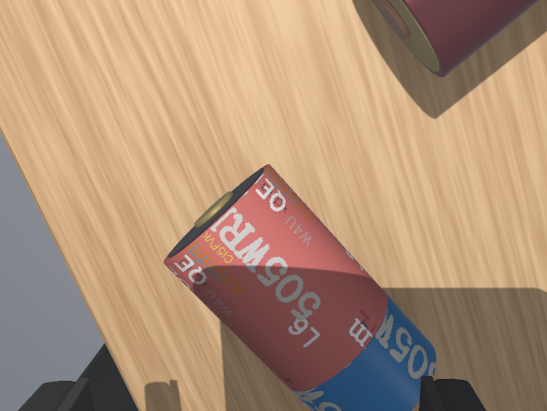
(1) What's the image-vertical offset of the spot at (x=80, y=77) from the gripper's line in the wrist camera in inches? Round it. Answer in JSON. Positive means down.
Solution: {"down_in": -2}
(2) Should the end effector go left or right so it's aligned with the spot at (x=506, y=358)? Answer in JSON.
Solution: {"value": "right"}
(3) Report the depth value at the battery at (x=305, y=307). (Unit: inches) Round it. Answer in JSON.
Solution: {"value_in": 5}
